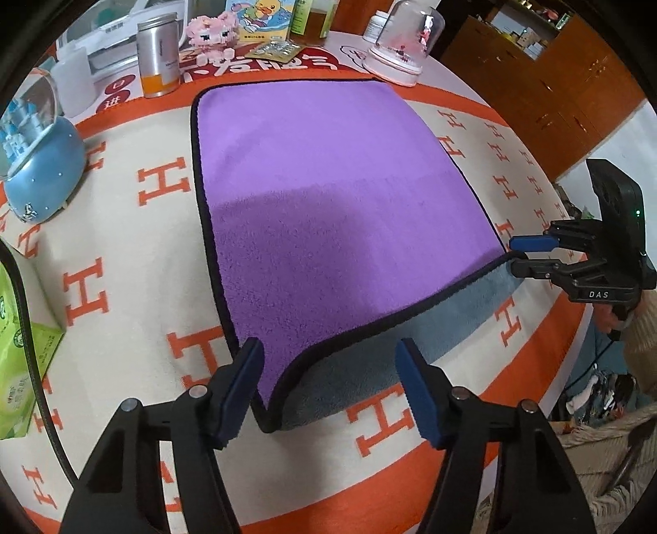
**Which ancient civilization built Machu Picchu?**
The Inca

**depth of the grey underside at (370,370)
In m, please. Number only.**
0.144

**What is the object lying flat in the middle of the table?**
It is a purple towel with a dark edge and a grey underside.

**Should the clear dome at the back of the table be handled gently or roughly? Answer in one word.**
Gently

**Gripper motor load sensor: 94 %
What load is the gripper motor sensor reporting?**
94 %

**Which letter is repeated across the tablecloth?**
The letter H

